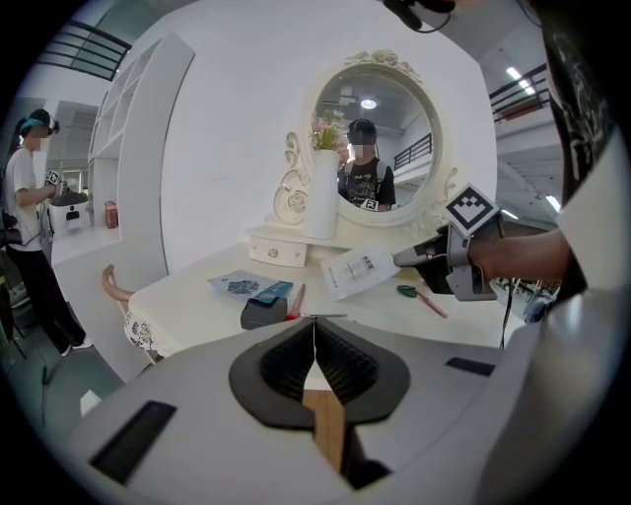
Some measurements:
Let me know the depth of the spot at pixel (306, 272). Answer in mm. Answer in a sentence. The depth is 400 millimetres.
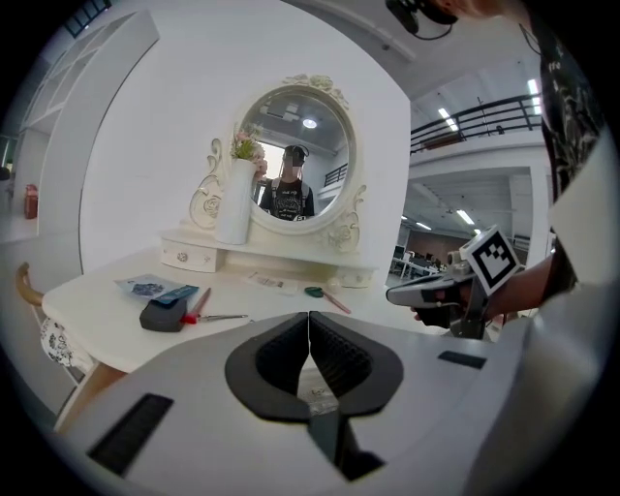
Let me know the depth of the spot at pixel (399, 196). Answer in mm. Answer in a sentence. The depth is 721 millimetres.
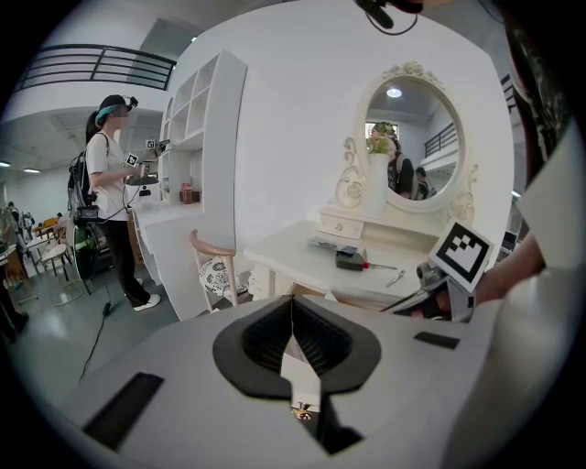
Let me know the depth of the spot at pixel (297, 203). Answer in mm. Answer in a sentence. The depth is 735 millimetres.
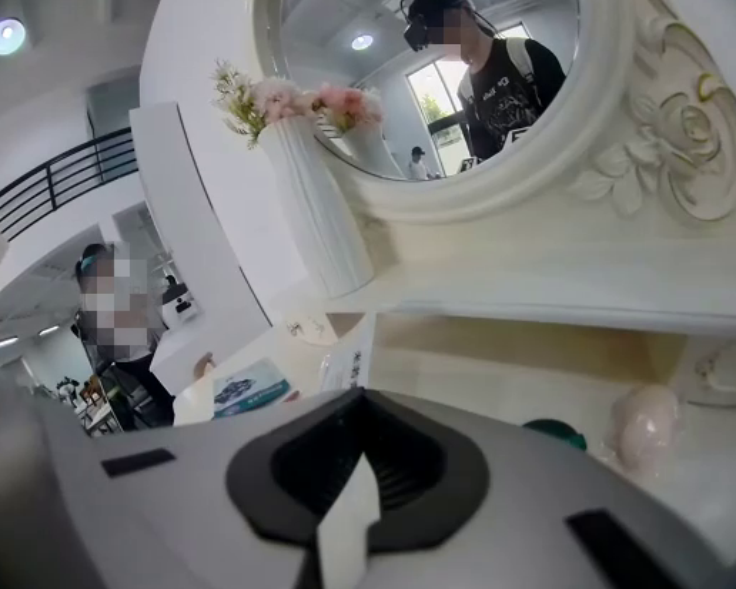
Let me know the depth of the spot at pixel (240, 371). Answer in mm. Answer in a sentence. The depth is 363 millimetres.
